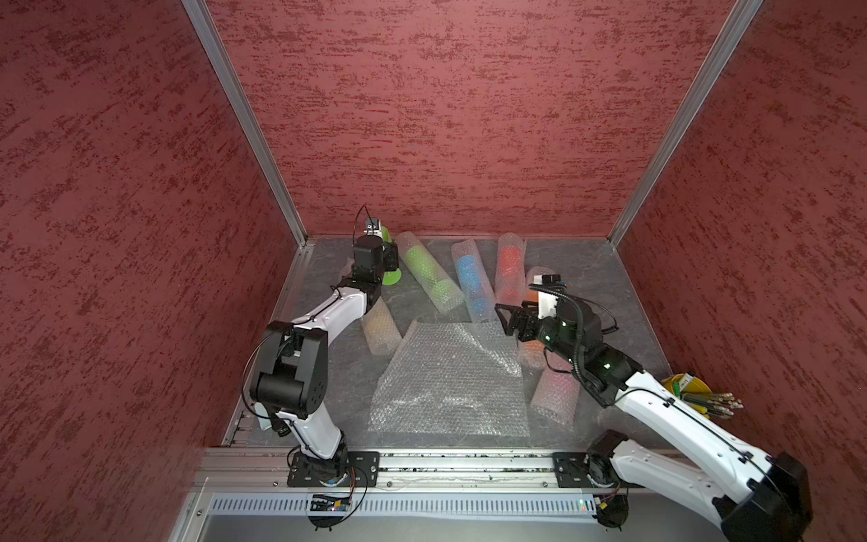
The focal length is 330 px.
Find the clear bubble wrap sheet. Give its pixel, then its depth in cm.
(438, 370), 90.6 cm
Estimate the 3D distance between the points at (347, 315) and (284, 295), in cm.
63.4
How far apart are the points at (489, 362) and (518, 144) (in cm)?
63.7
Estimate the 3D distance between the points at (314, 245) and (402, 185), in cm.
42.3
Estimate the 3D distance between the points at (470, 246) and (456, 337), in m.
0.303
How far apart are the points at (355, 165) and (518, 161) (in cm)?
50.6
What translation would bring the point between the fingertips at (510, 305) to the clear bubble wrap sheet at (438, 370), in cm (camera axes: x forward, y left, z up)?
13.7, 17.1, -19.5
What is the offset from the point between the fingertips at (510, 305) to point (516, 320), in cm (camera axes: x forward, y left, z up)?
-9.6, 0.8, -2.1
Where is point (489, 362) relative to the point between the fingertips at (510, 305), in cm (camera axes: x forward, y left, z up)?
15.8, 2.7, -17.9
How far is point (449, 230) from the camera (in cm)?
124.5
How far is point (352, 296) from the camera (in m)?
0.640
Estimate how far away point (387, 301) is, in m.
1.054
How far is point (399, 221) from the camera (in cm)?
120.5
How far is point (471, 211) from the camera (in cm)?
116.1
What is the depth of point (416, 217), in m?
1.182
